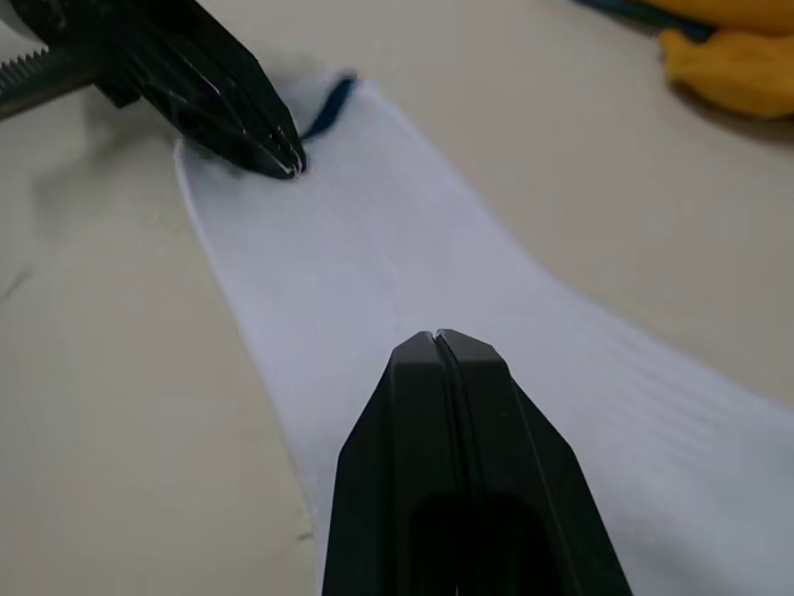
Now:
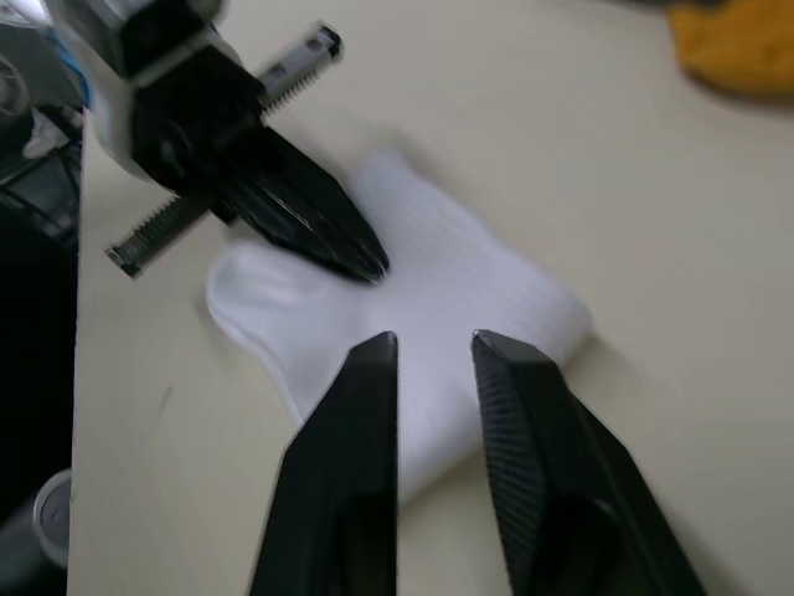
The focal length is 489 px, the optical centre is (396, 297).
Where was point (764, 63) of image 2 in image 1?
[753, 86]
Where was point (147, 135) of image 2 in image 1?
out of view
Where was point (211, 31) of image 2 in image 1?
out of view
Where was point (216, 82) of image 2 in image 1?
out of view
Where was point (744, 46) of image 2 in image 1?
[734, 69]
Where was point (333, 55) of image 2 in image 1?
out of view
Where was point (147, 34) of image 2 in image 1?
out of view
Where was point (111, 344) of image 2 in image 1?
out of view
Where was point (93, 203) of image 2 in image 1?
out of view
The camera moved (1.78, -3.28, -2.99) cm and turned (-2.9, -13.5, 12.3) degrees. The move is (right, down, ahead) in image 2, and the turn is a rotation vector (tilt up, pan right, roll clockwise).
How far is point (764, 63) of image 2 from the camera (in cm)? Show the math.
Same point in image 1: (753, 86)
Lens distortion: small
Without the rotation = (753, 86) rotated by (2.9, 13.5, -12.3) degrees = (909, -104)
Shift in y = -104 - 63 = -167 px
Pixels from centre = -104 - 297 = -401 px
Depth = (focal length · move down - pixels from centre · move ahead) / shift = (489 · (-3.28) - (-401) · (-2.99)) / (-167) = (-1603.92 - 1198.99) / (-167) = -2802.91 / (-167) = 16.8 cm
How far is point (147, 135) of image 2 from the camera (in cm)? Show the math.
Same point in image 1: out of view, so can't triangulate
Estimated depth ≈ 17.8 cm
